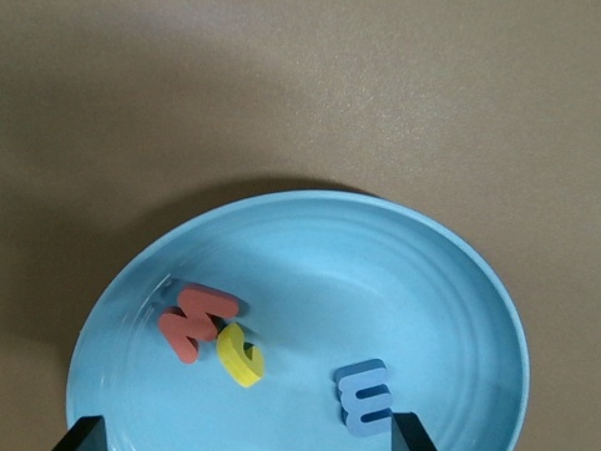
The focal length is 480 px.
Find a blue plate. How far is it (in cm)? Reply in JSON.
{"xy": [347, 279], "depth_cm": 20.8}
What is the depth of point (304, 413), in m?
0.226
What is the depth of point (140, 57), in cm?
17.9
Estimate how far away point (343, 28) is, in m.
0.181
